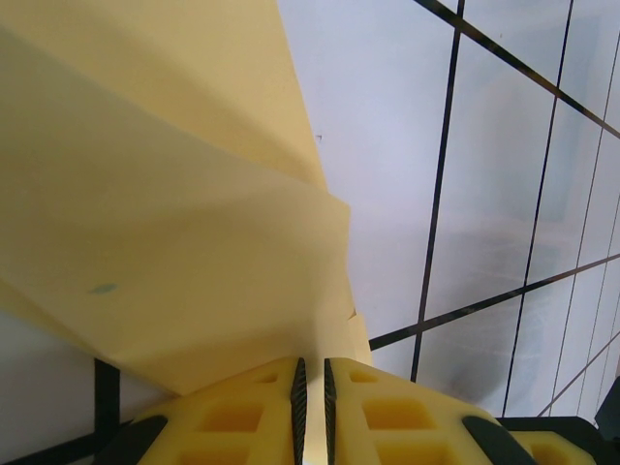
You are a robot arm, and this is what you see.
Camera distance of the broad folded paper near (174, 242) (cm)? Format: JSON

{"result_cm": 6.8}

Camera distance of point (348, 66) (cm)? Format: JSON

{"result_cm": 9.1}

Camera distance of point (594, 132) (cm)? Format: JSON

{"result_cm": 24.1}

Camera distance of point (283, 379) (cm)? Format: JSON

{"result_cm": 7.7}

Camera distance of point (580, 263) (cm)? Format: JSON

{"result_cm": 27.3}

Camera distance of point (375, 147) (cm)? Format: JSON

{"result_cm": 10.2}

